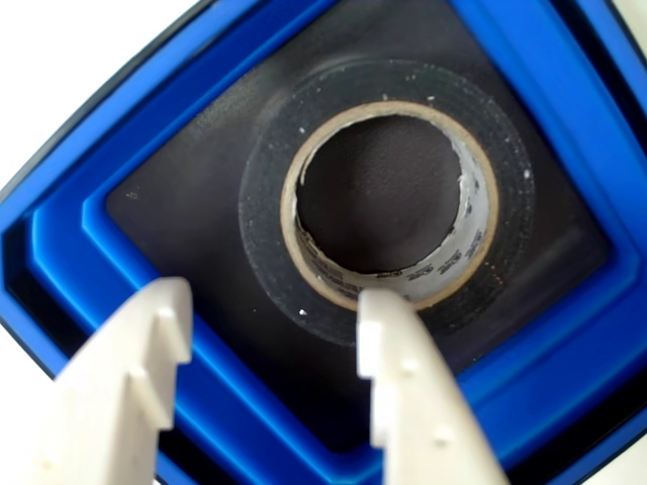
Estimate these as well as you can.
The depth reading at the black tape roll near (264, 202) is 11.1 cm.
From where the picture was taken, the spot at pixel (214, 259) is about 13.7 cm away.
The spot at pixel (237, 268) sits 13.8 cm from the camera.
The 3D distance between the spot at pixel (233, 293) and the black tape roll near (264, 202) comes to 6.0 cm.
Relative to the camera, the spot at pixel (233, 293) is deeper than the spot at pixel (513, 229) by 3.0 cm.
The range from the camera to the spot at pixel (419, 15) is 11.6 cm.
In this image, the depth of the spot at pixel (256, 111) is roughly 12.3 cm.
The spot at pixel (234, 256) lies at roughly 13.6 cm from the camera.
